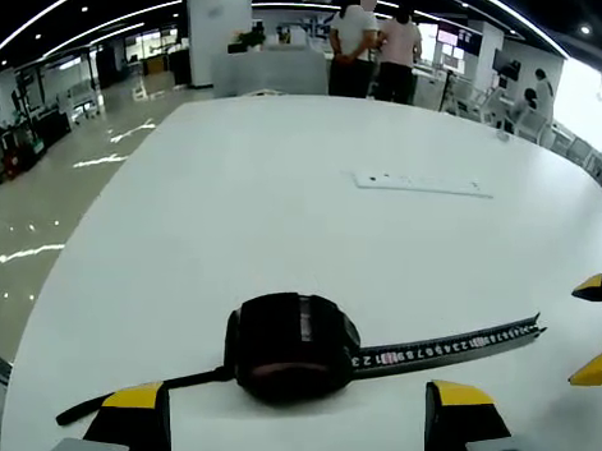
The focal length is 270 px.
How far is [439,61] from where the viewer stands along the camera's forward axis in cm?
294.1

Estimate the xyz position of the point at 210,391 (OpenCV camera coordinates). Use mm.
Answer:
(-75, 131, 178)

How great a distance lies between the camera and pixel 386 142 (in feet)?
1.86

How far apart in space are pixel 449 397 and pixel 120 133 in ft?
12.67

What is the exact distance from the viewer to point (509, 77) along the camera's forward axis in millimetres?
2830

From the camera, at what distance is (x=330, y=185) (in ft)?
1.33

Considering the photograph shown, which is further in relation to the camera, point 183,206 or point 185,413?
point 183,206

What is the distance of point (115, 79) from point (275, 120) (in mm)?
6086

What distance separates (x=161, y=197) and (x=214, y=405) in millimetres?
311

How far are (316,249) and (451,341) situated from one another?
0.17 meters

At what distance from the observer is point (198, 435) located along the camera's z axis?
14.8cm

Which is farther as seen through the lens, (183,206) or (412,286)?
(183,206)

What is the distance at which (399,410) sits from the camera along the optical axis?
0.17 m

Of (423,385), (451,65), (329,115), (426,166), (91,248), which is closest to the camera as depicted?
(423,385)

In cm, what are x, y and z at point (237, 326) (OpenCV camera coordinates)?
(-4.1, 6.3, 15.9)

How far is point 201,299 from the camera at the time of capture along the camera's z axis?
9.65 inches

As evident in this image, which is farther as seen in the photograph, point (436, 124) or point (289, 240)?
point (436, 124)

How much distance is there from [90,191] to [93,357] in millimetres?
2389

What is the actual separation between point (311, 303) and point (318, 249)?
0.479ft

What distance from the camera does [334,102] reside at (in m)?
0.80

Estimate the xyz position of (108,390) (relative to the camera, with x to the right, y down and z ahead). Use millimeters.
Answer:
(-176, 140, 161)

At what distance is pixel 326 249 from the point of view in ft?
0.99

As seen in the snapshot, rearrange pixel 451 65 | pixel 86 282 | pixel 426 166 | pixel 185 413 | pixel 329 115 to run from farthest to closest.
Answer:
pixel 451 65, pixel 329 115, pixel 426 166, pixel 86 282, pixel 185 413
